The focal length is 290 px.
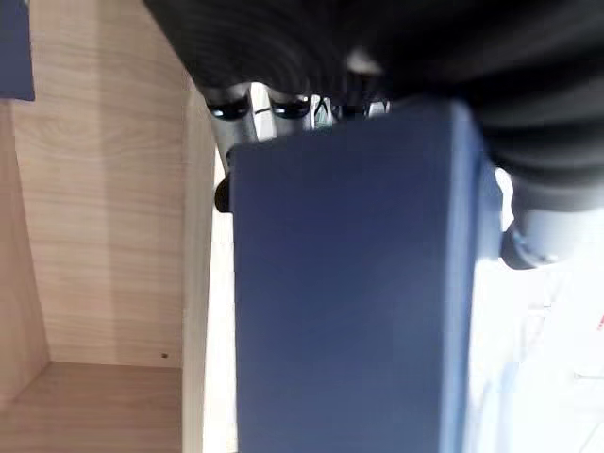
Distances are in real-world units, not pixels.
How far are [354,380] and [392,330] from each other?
0.60 inches

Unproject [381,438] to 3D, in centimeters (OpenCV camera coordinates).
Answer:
(1.6, 4.4, 6.6)

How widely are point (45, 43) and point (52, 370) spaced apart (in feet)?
1.468

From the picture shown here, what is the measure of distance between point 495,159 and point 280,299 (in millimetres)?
55

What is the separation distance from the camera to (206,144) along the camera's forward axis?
15.8cm

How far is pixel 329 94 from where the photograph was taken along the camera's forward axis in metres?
0.071

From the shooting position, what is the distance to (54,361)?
1.522 feet

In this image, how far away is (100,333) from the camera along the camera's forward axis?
0.460 metres

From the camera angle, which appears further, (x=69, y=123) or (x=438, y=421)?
(x=69, y=123)

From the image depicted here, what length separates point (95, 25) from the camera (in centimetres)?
32.8

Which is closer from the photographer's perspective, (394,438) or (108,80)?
(394,438)

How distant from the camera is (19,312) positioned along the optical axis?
1.286ft

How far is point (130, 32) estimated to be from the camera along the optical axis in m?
0.334

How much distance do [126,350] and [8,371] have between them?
0.139 meters

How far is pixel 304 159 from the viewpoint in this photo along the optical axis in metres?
0.063

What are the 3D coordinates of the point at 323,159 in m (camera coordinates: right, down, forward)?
(0.003, -0.018, 0.062)

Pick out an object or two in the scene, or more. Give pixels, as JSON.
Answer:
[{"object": "folder", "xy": [349, 312]}]

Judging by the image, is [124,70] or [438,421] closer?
[438,421]
